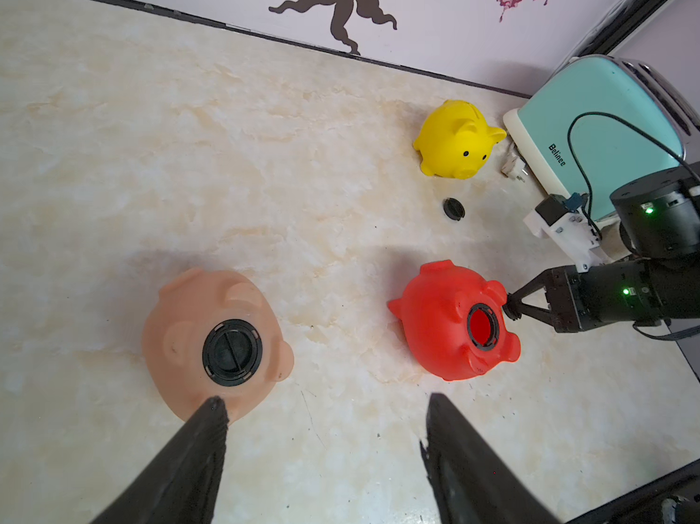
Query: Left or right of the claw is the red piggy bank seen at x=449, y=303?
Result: right
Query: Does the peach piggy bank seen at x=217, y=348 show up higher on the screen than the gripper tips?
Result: yes
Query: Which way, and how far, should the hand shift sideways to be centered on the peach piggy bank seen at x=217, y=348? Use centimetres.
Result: left 7.7
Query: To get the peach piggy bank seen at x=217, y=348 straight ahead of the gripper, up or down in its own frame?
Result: down
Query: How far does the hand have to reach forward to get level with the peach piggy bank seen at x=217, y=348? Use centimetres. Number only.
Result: 11.0
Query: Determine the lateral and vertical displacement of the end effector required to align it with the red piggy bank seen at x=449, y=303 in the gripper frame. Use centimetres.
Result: right 12.5, then down 10.8
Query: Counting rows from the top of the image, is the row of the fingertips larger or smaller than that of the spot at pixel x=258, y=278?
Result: larger
